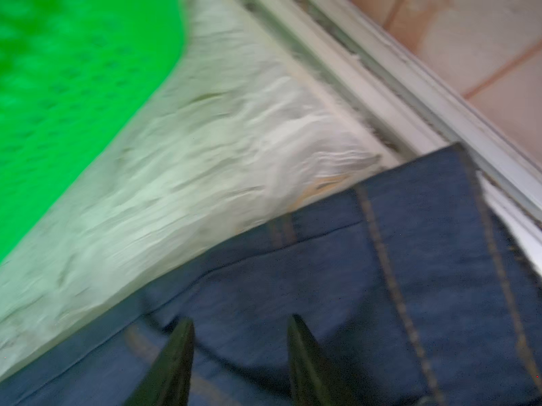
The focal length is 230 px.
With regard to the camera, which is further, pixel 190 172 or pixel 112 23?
pixel 190 172

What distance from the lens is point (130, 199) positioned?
0.421 feet

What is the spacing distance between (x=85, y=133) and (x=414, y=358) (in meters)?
0.174

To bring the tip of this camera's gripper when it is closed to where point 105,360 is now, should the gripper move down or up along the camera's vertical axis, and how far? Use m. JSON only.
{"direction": "down", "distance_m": 0.032}

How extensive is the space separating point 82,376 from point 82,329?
0.076 feet

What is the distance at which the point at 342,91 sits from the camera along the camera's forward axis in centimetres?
14.4

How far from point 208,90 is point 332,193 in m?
0.087

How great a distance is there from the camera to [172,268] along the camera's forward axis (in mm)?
125

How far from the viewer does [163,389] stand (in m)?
0.057

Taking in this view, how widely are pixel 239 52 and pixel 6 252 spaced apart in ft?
0.607

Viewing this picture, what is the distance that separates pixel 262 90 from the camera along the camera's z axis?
125mm

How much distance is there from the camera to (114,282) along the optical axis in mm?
127

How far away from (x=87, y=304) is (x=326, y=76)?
0.656 ft

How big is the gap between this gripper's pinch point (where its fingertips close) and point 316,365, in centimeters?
3.7

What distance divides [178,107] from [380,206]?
0.388 feet

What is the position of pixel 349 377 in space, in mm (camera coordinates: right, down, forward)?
(33, 71, 106)

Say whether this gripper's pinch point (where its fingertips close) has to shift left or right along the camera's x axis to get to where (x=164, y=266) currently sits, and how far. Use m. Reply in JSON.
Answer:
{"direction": "left", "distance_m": 0.047}

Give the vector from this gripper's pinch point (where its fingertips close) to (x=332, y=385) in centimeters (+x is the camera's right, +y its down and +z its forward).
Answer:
(3.1, -0.4, -3.0)

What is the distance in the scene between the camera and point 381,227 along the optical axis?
11.0 centimetres

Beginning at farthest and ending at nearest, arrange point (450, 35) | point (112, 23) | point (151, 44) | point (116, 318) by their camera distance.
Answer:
point (450, 35), point (116, 318), point (151, 44), point (112, 23)

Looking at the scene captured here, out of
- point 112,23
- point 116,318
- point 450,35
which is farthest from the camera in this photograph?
point 450,35

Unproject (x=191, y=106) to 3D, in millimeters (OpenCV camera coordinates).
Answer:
(-47, -53, 127)

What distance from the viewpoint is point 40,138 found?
0.078 m

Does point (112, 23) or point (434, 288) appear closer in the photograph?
point (112, 23)

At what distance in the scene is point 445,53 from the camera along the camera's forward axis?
0.155 m

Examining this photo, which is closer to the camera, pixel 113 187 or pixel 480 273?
pixel 480 273

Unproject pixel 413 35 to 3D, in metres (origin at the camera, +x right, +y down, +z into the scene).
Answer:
(0.090, -0.101, 0.160)
